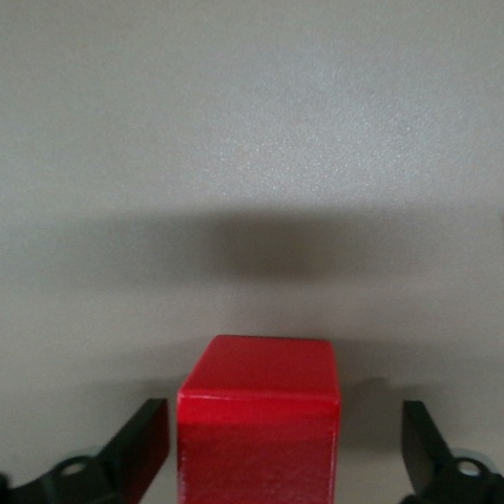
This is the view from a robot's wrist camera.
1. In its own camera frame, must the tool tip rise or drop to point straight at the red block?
up
